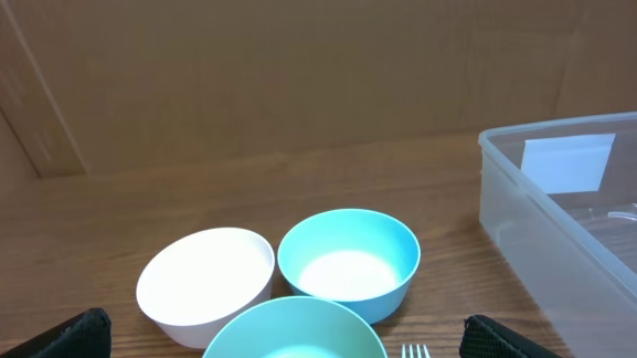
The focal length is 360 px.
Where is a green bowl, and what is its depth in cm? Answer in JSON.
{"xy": [299, 348], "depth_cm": 27.3}
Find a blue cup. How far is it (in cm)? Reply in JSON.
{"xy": [350, 249], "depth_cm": 37.0}
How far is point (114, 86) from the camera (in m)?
0.567
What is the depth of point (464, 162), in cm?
50.0
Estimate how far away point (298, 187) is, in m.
0.508
